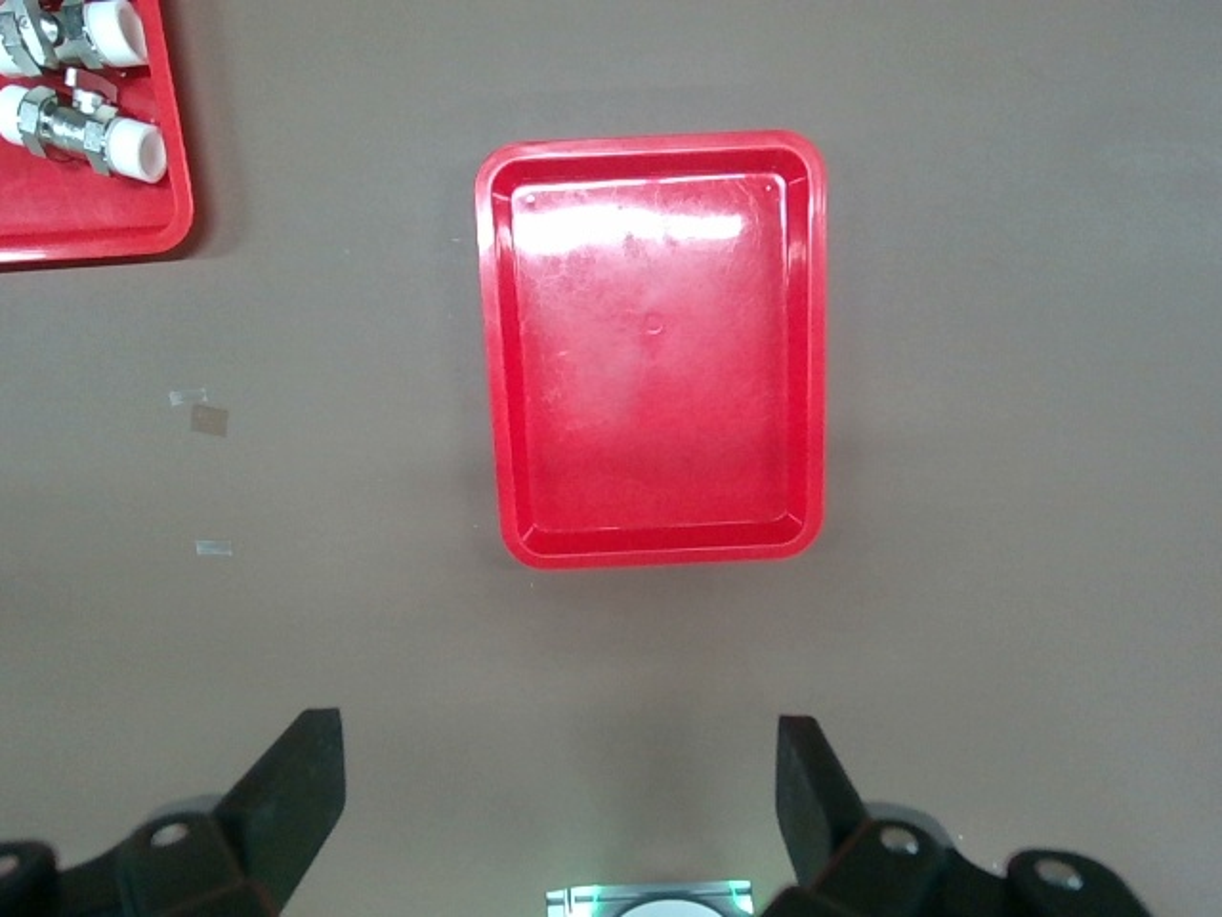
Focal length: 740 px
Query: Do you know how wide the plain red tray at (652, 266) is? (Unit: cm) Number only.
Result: 26
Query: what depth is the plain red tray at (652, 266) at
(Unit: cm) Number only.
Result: 59
